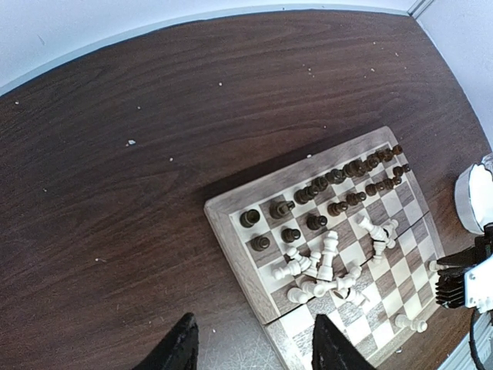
- side-to-side offset of the board @ (397, 285) from fingertips
- 18.7 centimeters right or so.
- left/right distance from the fingertips to the cream-white turned pawn @ (293, 269)
- 3.8 centimeters right.
- From fingertips to the white pawn @ (403, 321), what's the distance?
- Around 28.2 centimeters to the white pawn @ (403, 321).
